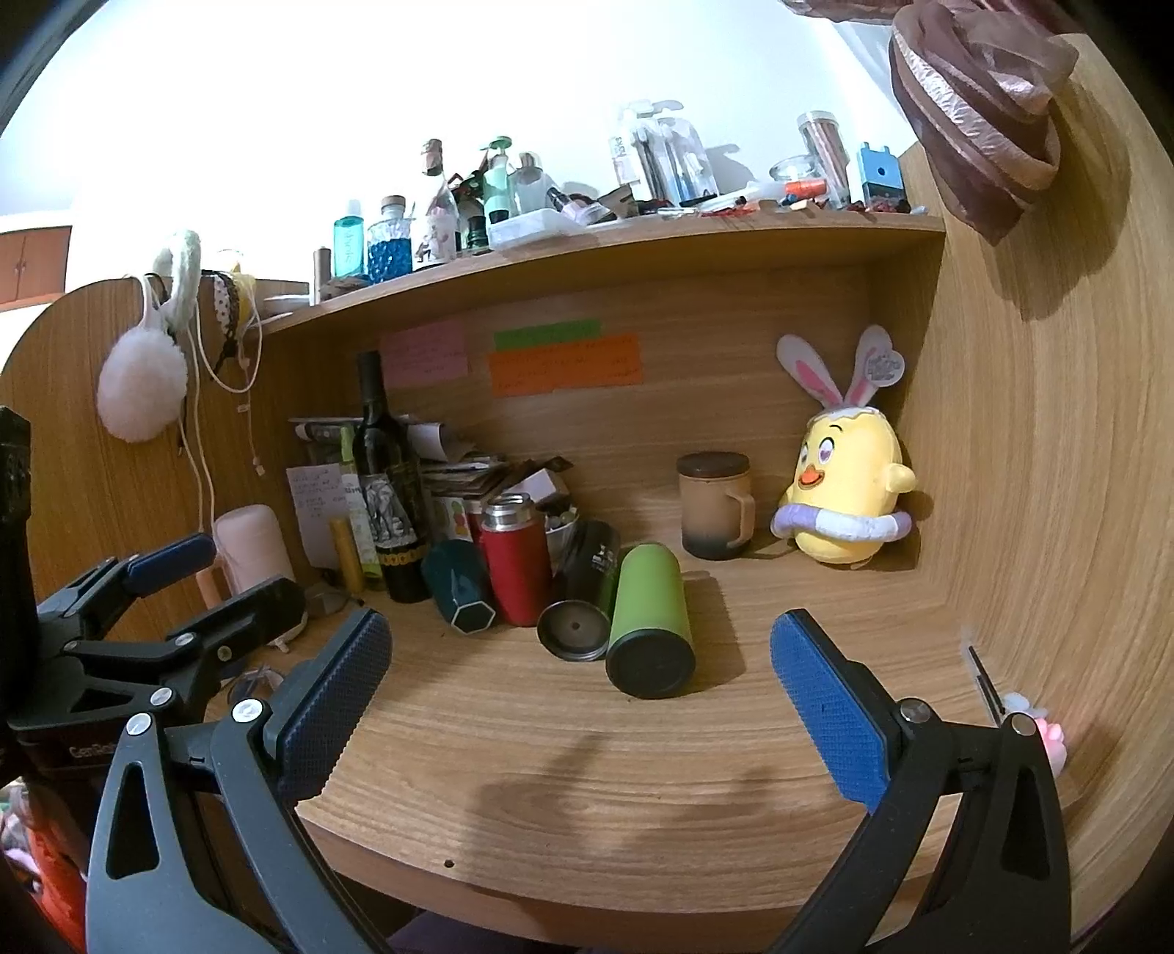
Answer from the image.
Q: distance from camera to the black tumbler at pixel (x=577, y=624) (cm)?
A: 38.0 cm
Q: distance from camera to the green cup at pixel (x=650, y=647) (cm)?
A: 30.6 cm
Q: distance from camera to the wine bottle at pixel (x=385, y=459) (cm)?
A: 47.3 cm
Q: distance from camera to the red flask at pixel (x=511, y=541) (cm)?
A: 41.6 cm
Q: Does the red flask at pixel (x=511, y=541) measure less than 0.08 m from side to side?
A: yes
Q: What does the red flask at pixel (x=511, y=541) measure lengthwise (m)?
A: 0.134 m
